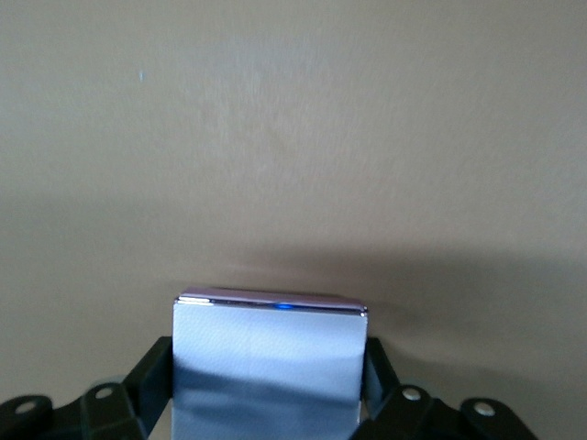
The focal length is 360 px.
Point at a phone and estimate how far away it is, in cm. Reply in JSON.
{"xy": [268, 364], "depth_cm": 13.6}
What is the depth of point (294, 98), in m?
0.150
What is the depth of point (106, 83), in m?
0.161
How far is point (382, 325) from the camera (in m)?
0.150
